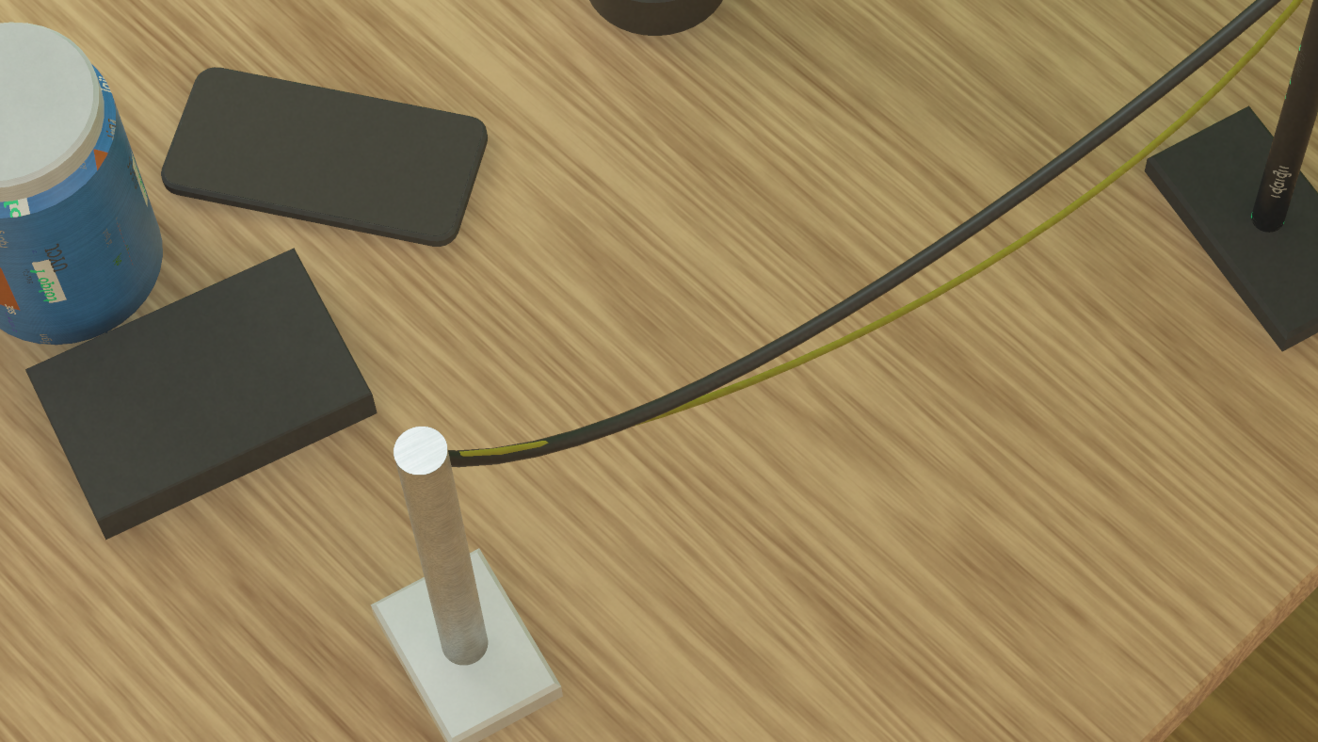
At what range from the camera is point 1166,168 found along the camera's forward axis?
134.3 cm

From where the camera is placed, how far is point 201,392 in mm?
1299

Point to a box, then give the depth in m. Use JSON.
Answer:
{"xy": [200, 393], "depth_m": 1.299}

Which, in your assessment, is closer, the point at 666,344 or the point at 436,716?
the point at 436,716

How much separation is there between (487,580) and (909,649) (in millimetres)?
181

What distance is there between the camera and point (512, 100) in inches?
54.67

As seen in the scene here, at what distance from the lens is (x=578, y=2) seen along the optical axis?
1.413 meters

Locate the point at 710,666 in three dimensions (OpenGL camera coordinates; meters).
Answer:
(0.022, -0.125, -1.254)

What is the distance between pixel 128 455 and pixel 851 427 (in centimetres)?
31.5

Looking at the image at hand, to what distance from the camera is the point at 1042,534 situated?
1.278 metres

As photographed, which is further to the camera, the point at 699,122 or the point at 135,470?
the point at 699,122

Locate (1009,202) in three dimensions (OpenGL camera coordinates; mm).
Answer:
(138, 66, -1170)

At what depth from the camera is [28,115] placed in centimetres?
122.9

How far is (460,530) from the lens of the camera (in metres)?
1.137

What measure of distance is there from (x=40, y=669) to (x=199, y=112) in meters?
0.278

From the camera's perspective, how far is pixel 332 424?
1.302 m

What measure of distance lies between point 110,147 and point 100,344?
107 mm
